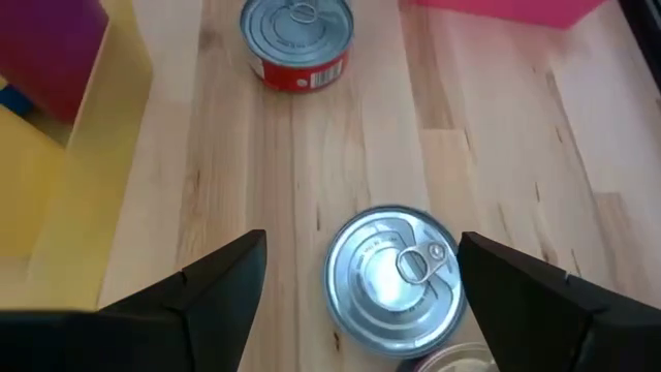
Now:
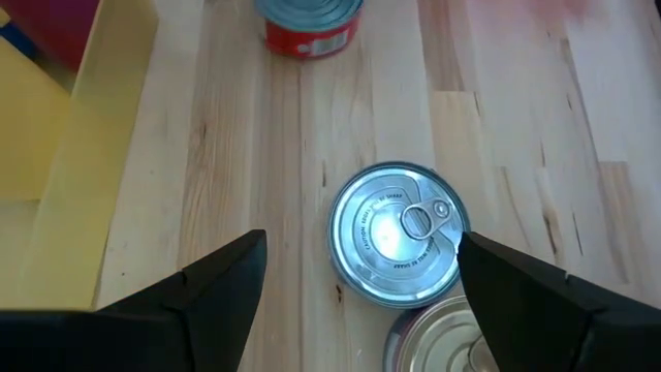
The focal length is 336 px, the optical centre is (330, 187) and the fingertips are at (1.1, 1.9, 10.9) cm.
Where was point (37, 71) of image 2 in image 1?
[34, 132]
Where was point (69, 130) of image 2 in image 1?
[62, 187]
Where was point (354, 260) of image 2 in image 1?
[350, 307]
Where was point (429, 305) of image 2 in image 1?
[429, 354]
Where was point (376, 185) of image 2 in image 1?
[371, 229]
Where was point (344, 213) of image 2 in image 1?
[339, 258]
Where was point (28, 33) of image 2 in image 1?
[26, 92]
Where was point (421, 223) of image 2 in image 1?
[417, 267]
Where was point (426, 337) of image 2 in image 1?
out of view
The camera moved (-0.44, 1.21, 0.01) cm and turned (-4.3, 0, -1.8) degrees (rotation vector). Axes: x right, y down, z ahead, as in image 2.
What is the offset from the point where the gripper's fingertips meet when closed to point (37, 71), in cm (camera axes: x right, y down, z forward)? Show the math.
In image 1: (34, 132)
Lens distortion: small
With the camera's turn undone = (34, 132) rotated by (4.3, 0, 1.8) degrees = (31, 96)
Disparity in y = 96 - 71 = 25 px
Pixels from centre = 96 - 187 = -91 px
Depth = (focal length * move down - pixels from centre * move ahead) / disparity = (336 * 1.21 - (-91) * 0.01) / 25 = (406.56 - (-0.91)) / 25 = 407.47 / 25 = 16.3 cm
Right of the camera ~ -14.4 cm
Down from the camera ~ -5.6 cm
From the fingertips = (right, down, depth) - fingertips = (-14.4, -5.6, 16.3) - (1.1, 1.9, 10.9) = (-15.5, -7.5, 5.4) cm
Would closing now pinch that exact spot? no
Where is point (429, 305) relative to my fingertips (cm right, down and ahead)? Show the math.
In image 1: (429, 354)
Lens distortion: small
With the camera's turn undone = (429, 354) rotated by (4.3, 0, 1.8) degrees = (421, 327)
Disparity in y = 327 - 305 = 22 px
Pixels from centre = 327 - 187 = 140 px
Depth = (focal length * move down - pixels from centre * move ahead) / disparity = (336 * 1.21 - 140 * 0.01) / 22 = (406.56 - 1.4) / 22 = 405.16 / 22 = 18.4 cm
Right of the camera = (x - centre x) * depth / focal length = (429 - 330) * 18.4 / 336 = 5.4 cm
Down from the camera = (y - centre y) * depth / focal length = (305 - 187) * 18.4 / 336 = 6.5 cm
From the fingertips = (right, down, depth) - fingertips = (5.4, 6.5, 18.4) - (1.1, 1.9, 10.9) = (4.3, 4.6, 7.5) cm
Would closing now pinch that exact spot? no
